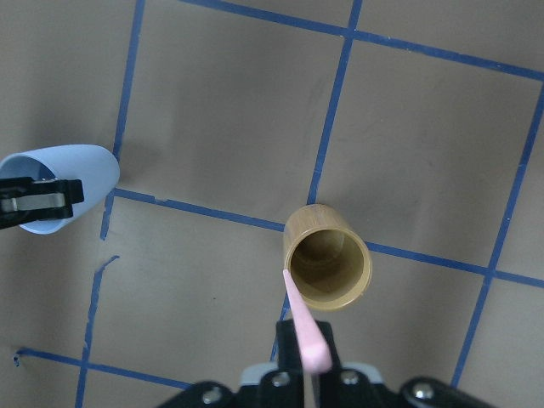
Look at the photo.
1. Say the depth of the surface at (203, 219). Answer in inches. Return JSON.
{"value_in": 19.3}
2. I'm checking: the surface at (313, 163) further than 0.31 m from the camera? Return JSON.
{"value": true}
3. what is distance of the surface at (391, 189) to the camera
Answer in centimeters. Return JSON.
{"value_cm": 47.7}
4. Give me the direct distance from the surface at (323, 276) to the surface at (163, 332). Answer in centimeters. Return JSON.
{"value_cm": 22.9}
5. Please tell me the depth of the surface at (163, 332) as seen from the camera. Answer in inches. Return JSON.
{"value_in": 20.3}
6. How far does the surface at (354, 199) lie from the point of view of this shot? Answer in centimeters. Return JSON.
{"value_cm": 48.0}
